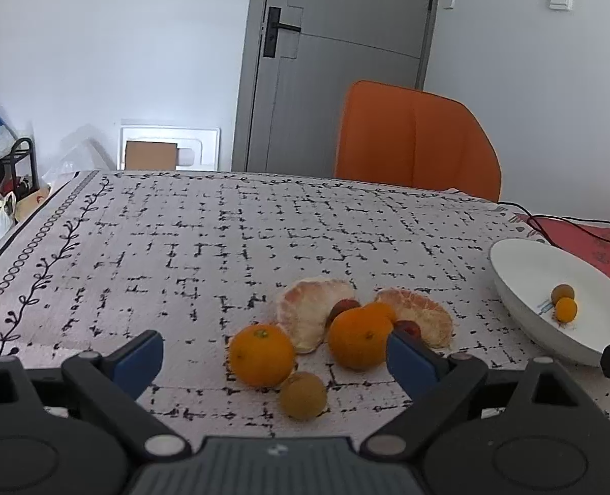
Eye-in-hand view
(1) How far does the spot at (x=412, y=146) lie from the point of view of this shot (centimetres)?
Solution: approximately 86.2 centimetres
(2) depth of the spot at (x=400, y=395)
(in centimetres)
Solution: approximately 22.3 centimetres
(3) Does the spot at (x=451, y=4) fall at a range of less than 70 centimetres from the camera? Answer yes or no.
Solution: no
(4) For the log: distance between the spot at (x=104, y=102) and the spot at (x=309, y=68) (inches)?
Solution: approximately 37.4 inches
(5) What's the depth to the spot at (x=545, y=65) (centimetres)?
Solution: approximately 94.9 centimetres
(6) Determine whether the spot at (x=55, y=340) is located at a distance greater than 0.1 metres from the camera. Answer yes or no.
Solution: yes
